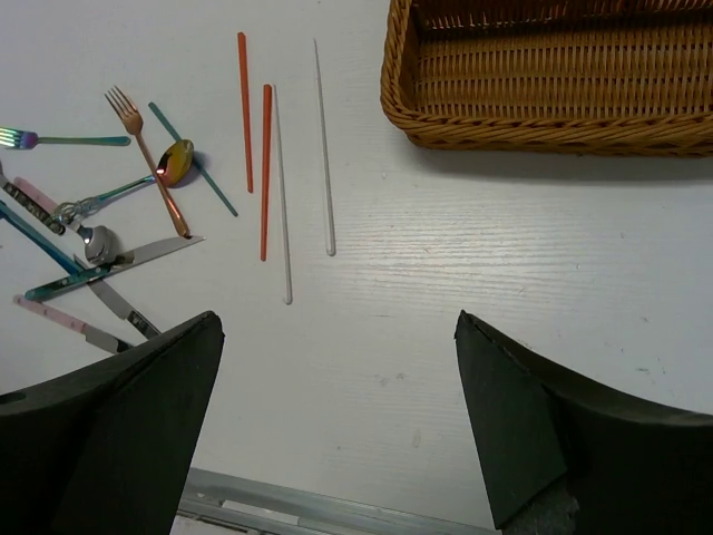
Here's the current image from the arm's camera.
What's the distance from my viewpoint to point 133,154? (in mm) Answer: 496 millimetres
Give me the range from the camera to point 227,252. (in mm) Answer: 437 millimetres
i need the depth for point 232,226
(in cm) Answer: 44.0 centimetres
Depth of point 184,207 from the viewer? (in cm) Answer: 46.2 centimetres
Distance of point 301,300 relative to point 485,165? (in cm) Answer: 20.2 centimetres
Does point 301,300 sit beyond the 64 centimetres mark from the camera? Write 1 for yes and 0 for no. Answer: 0
